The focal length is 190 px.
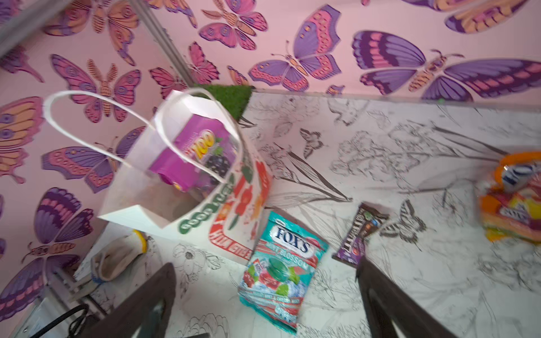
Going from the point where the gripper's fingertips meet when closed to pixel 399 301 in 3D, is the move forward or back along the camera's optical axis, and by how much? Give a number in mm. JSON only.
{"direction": "back", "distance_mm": 27}

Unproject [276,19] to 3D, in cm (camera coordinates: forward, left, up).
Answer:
(48.6, -2.8, 34.9)

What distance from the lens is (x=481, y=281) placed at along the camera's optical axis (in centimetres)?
30.0

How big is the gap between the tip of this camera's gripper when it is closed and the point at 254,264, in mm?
324

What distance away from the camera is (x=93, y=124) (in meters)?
0.563

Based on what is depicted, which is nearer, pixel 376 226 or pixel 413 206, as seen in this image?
pixel 376 226

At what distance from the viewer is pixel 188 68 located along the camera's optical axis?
77.0 cm

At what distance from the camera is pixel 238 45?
1.947 feet

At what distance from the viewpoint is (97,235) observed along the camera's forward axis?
635 millimetres

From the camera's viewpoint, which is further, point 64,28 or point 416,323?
point 64,28

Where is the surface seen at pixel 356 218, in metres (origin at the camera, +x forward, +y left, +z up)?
(0.376, -0.180, -0.097)

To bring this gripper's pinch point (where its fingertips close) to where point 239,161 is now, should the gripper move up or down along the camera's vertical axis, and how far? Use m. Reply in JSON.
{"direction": "up", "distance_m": 0.055}

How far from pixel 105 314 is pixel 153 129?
1.521 feet

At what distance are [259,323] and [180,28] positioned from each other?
0.800 metres

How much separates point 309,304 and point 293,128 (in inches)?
15.52

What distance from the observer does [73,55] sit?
0.498 m

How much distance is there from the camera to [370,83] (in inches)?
20.44

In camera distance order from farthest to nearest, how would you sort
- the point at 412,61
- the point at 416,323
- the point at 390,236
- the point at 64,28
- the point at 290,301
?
the point at 64,28 > the point at 412,61 > the point at 390,236 > the point at 290,301 > the point at 416,323

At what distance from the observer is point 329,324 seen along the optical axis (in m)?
0.332

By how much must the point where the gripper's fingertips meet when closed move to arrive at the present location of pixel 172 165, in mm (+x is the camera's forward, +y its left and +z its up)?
(195, 143, 51)

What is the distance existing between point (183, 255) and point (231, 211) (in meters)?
0.307

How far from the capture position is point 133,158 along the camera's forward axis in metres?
0.279

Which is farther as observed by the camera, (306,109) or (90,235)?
(90,235)

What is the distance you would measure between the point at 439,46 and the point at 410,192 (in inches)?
11.54

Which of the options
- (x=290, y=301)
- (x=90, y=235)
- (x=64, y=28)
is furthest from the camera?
(x=90, y=235)

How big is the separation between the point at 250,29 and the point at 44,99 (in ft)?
1.796

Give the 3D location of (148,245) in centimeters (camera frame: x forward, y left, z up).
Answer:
(51.1, 31.5, -20.0)
